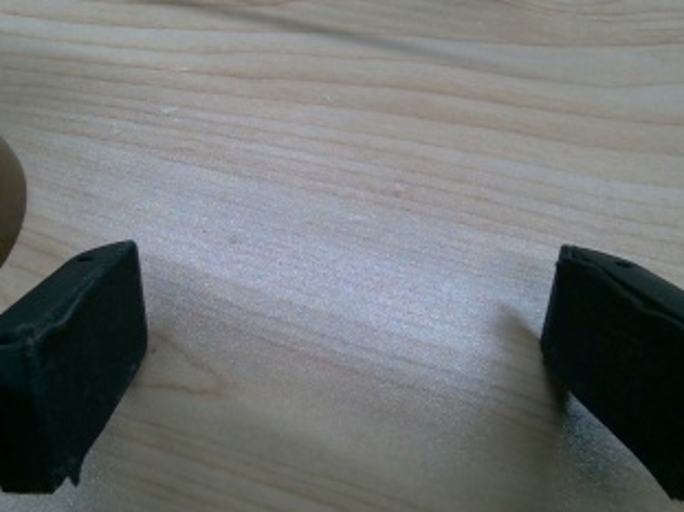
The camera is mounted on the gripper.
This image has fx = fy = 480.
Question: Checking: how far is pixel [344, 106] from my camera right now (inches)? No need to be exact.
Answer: About 5 in.

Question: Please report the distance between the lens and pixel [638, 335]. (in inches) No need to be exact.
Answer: About 3 in.

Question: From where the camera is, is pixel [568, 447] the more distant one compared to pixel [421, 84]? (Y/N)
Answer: N.

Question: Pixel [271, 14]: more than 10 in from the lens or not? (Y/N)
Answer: N.

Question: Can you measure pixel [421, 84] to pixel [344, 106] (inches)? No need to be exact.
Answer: About 1 in.

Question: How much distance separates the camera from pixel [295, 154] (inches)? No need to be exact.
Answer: About 5 in.

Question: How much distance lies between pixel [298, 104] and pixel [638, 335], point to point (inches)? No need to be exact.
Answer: About 4 in.

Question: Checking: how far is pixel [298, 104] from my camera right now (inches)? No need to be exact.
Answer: About 5 in.

